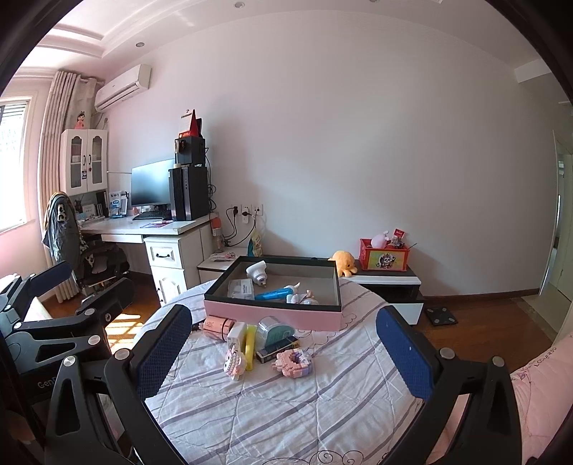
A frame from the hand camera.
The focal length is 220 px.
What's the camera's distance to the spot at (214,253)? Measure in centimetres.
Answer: 161.0 centimetres.
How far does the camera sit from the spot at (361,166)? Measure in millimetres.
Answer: 1432 millimetres.
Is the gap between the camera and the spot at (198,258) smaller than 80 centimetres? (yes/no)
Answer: No.
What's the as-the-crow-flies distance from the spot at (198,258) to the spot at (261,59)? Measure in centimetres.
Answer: 164.3 centimetres.
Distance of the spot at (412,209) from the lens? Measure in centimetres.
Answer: 144.1 centimetres.
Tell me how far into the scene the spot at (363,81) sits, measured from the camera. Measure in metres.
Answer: 1.239 metres.
